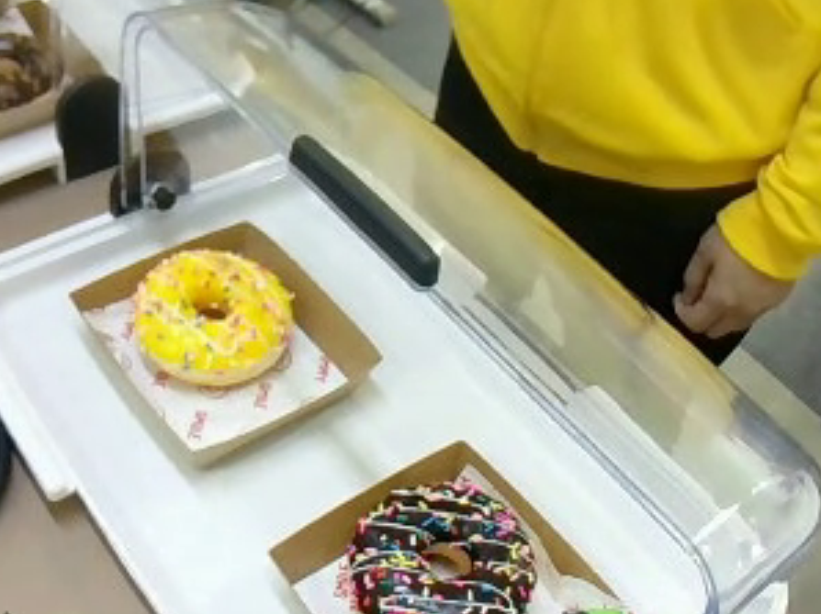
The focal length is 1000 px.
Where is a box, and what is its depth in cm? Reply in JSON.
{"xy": [210, 425], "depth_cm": 55.2}
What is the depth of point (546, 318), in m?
0.399
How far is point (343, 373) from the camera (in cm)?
59.0
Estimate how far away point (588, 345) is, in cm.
39.5
